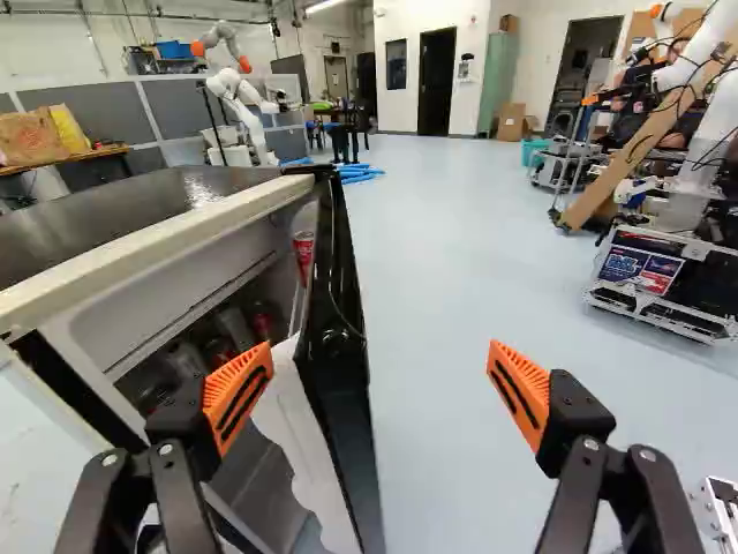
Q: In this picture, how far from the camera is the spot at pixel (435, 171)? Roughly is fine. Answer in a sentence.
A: The estimated depth of the spot at pixel (435, 171) from the camera is 3.9 m.
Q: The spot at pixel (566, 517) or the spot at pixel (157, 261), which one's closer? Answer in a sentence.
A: Of the two, the spot at pixel (157, 261) and the spot at pixel (566, 517), the one nearest the camera is the spot at pixel (566, 517).
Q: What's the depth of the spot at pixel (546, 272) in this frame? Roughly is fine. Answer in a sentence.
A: The depth at the spot at pixel (546, 272) is 1.6 m.
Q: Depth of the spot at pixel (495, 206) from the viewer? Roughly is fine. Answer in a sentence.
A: In this image, the depth of the spot at pixel (495, 206) is roughly 2.6 m.
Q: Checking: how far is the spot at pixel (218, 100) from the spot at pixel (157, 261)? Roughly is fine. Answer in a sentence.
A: From the spot at pixel (218, 100) to the spot at pixel (157, 261) it is 3.2 m.
